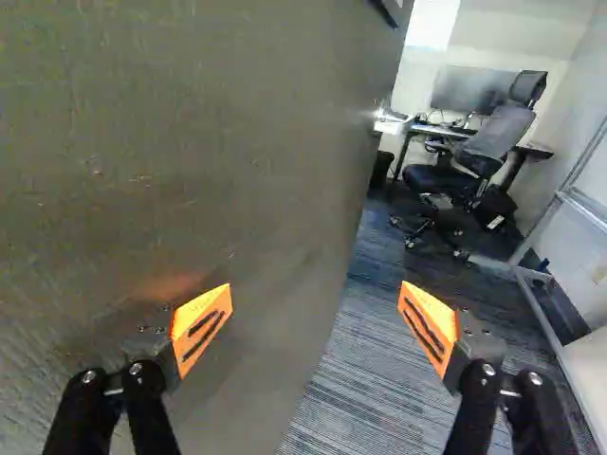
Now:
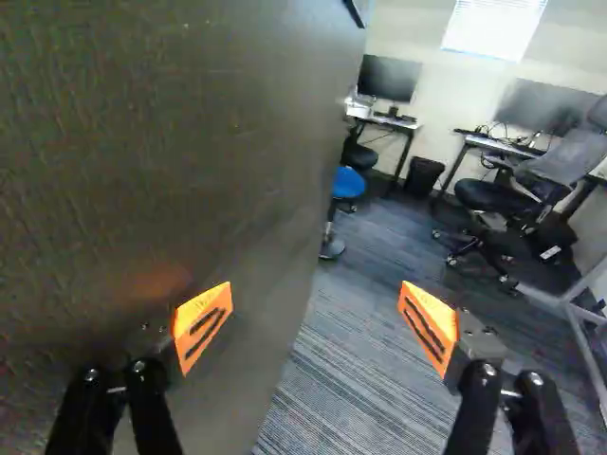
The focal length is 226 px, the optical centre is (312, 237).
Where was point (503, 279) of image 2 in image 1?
[456, 253]
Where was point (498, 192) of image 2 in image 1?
[441, 174]
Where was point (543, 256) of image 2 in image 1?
[490, 226]
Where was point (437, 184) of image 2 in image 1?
[390, 172]
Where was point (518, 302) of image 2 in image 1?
[472, 273]
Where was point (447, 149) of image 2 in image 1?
[394, 139]
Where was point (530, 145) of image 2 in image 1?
[465, 126]
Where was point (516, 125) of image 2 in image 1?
[450, 109]
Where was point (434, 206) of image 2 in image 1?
[390, 193]
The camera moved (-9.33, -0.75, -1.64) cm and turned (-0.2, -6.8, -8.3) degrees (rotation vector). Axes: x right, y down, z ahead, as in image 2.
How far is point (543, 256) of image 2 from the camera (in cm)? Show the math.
Match in image 1: (490, 226)
Lens distortion: too large to triangulate
Estimated depth ≈ 194.5 cm
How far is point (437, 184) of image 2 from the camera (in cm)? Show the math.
Match in image 1: (390, 172)
Lens distortion: small
With the camera's turn undone = (390, 172) rotated by (0.2, 6.8, 8.3) degrees = (431, 182)
Parallax in x = 431 - 437 = -6 px, too small to triangulate
Estimated depth ≈ 275.2 cm
